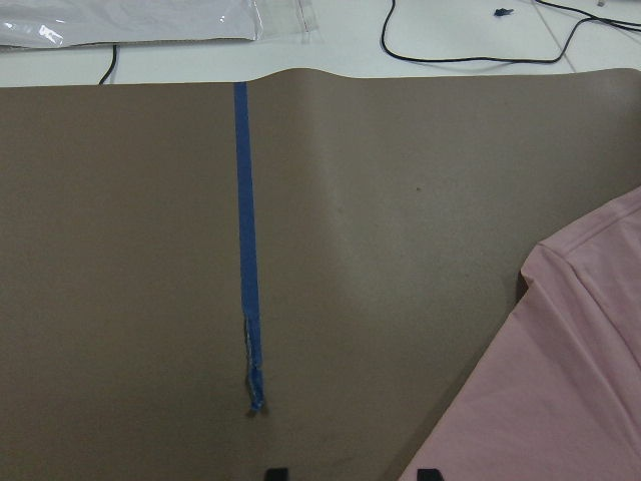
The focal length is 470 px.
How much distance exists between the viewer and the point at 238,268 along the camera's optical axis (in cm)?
28.5

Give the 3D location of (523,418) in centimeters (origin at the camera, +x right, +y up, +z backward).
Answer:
(10.9, -9.4, -25.0)

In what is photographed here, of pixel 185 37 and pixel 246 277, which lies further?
pixel 185 37

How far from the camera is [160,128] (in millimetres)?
340

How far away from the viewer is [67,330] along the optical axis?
25.8cm

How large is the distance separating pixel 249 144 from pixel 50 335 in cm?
17.6

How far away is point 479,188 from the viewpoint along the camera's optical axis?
13.11 inches

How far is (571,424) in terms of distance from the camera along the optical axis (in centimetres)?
25.0

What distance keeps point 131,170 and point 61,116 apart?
0.077 m

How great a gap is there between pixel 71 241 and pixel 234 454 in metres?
0.163

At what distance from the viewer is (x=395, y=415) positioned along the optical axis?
24.7 cm

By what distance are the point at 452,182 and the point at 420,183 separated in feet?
0.078

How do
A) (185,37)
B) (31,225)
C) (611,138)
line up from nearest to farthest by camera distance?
(31,225) → (611,138) → (185,37)

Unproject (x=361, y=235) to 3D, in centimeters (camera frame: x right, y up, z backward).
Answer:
(2.6, 0.5, -30.4)

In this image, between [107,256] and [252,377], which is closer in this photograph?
[252,377]

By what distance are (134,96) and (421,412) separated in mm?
300

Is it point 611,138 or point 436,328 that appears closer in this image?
point 436,328

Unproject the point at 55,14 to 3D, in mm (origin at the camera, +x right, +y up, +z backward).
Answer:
(-317, 273, -553)

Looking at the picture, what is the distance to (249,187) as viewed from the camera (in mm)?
318

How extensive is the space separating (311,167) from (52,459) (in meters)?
0.227

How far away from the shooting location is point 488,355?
0.875 ft

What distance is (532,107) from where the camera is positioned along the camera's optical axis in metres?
0.382

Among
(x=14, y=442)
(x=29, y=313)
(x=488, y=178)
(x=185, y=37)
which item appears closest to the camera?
(x=14, y=442)
